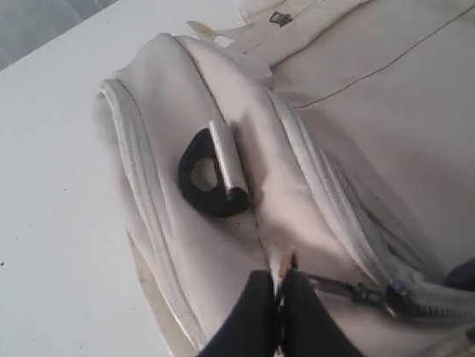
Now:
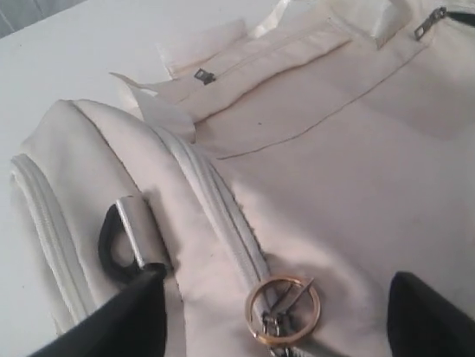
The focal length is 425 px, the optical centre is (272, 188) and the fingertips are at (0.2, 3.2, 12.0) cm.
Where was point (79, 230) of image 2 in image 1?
[161, 152]
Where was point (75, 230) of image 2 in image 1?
[158, 151]
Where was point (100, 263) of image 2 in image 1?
[179, 184]
